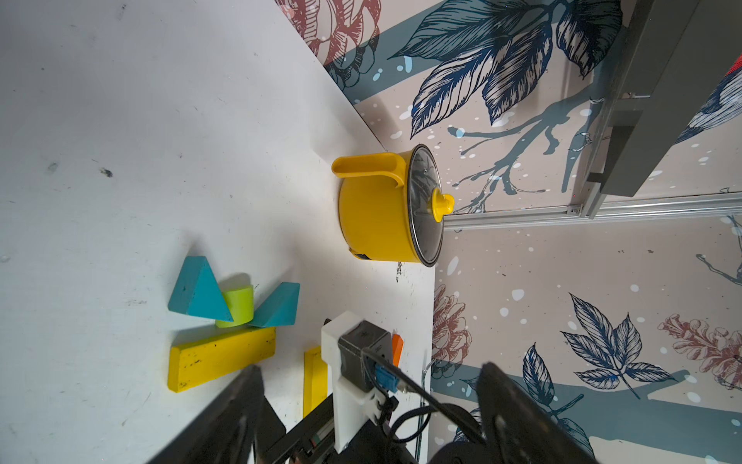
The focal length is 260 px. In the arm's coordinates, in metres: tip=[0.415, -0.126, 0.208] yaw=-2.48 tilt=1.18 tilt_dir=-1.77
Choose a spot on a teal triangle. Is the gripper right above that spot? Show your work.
Teal triangle: pixel (197, 298)
Spot straight below the gripper: (131, 327)
Error right in the picture ≈ 0.026 m
Error up in the picture ≈ 0.018 m
Picture right, in the arm's axes = (cos(yaw), sin(yaw)) = (cos(-2.48), sin(-2.48)) = (-0.789, -0.614)
Picture up, in the arm's axes = (-sin(yaw), cos(yaw)) = (0.614, -0.789)
Move = error right × picture right + error up × picture up = 0.026 × (-0.789, -0.614) + 0.018 × (0.614, -0.789) = (-0.009, -0.030) m
New position = tip + move = (0.415, -0.126) + (-0.009, -0.030) = (0.406, -0.156) m
Length of the move = √((-0.009)² + (-0.030)²) = 0.031 m
Lined up (within 0.02 m)? 0.031 ≥ 0.02, so no
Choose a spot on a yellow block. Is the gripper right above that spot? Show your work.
Yellow block: pixel (205, 360)
Spot straight below the gripper: (131, 327)
Error right in the picture ≈ 0.046 m
Error up in the picture ≈ -0.029 m
Picture right, in the arm's axes = (cos(yaw), sin(yaw)) = (cos(-2.48), sin(-2.48)) = (-0.789, -0.614)
Picture up, in the arm's axes = (-sin(yaw), cos(yaw)) = (0.614, -0.789)
Move = error right × picture right + error up × picture up = 0.046 × (-0.789, -0.614) + (-0.029) × (0.614, -0.789) = (-0.054, -0.005) m
New position = tip + move = (0.415, -0.126) + (-0.054, -0.005) = (0.361, -0.131) m
Length of the move = √((-0.054)² + (-0.005)²) = 0.054 m
Lined up (within 0.02 m)? 0.054 ≥ 0.02, so no
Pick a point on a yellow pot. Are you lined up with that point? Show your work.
Yellow pot: pixel (395, 205)
Spot straight below the gripper: (131, 327)
Error right in the picture ≈ 0.218 m
Error up in the picture ≈ 0.118 m
Picture right, in the arm's axes = (cos(yaw), sin(yaw)) = (cos(-2.48), sin(-2.48)) = (-0.789, -0.614)
Picture up, in the arm's axes = (-sin(yaw), cos(yaw)) = (0.614, -0.789)
Move = error right × picture right + error up × picture up = 0.218 × (-0.789, -0.614) + 0.118 × (0.614, -0.789) = (-0.100, -0.227) m
New position = tip + move = (0.415, -0.126) + (-0.100, -0.227) = (0.315, -0.353) m
Length of the move = √((-0.100)² + (-0.227)²) = 0.248 m
Lined up (within 0.02 m)? 0.248 ≥ 0.02, so no
